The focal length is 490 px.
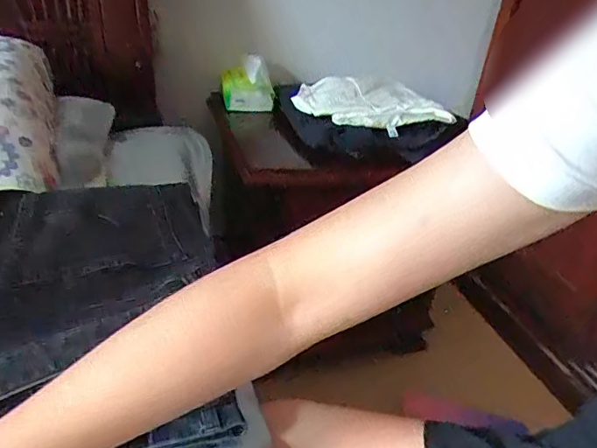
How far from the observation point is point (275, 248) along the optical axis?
0.988 feet

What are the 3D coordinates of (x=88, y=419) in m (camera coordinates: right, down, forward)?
(-0.110, 0.103, 0.260)

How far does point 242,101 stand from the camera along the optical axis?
3.393ft

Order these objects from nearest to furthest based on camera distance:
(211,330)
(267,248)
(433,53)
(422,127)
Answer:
(211,330) < (267,248) < (422,127) < (433,53)

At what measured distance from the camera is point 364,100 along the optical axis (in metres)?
0.99

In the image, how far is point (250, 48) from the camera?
0.96 meters

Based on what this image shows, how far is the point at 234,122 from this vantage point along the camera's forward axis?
3.343ft

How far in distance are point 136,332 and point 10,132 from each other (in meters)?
0.38

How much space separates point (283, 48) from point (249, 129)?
178 mm

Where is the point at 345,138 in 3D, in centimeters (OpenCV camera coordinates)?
(8.6, -15.7, 90.8)

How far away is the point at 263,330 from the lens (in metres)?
0.28

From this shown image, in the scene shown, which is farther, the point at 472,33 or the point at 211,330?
the point at 472,33

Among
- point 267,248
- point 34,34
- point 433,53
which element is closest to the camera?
point 267,248

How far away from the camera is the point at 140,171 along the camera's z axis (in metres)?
0.82

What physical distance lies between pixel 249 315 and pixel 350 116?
724mm

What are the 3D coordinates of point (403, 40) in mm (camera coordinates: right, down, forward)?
(309, -543, 1461)

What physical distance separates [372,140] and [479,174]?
25.92 inches

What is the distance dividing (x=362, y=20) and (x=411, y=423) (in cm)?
107.8

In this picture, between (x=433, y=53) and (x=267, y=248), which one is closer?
(x=267, y=248)

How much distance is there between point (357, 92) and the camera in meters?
1.00

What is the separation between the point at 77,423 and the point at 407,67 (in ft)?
4.77

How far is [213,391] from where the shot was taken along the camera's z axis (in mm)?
286
